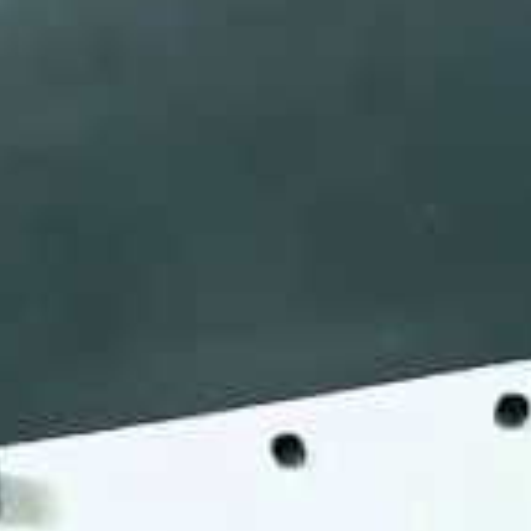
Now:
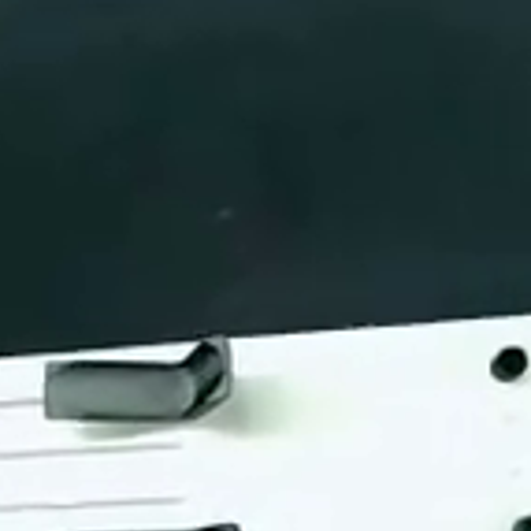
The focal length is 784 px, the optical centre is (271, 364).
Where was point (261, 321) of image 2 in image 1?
[67, 421]
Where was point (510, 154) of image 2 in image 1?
[303, 228]
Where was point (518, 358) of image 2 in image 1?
[294, 443]
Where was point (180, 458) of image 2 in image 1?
out of view
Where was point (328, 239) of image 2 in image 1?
[119, 337]
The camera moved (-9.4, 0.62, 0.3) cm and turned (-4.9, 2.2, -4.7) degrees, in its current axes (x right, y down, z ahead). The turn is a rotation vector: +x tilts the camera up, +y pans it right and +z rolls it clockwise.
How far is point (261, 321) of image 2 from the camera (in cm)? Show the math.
Match in image 1: (67, 421)
Lens distortion: too large to triangulate
Depth by eye ≈ 30.0 cm
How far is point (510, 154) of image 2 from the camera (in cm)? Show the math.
Match in image 1: (303, 228)
Lens distortion: too large to triangulate
Depth by eye ≈ 31.1 cm
